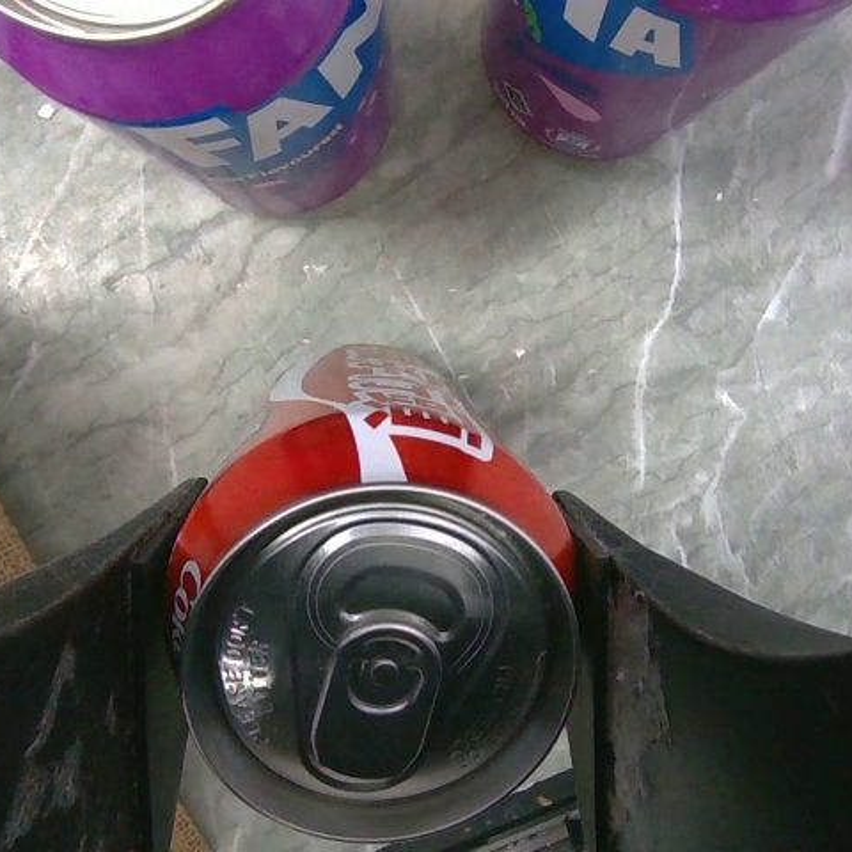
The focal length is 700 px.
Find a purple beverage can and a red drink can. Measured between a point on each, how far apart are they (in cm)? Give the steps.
Purple beverage can: at (263, 96), depth ≈ 10.4 cm
Red drink can: at (370, 581), depth ≈ 9.5 cm
Gap in the image plane ≈ 7.2 cm
Depth gap = 10.4 − 9.5 = 0.9 cm
Total distance = √(gap in the image plane² + depth gap²) = √(7.2² + 0.9²) = 7.3 cm
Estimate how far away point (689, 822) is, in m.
0.075
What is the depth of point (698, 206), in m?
0.200
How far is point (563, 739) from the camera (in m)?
0.223
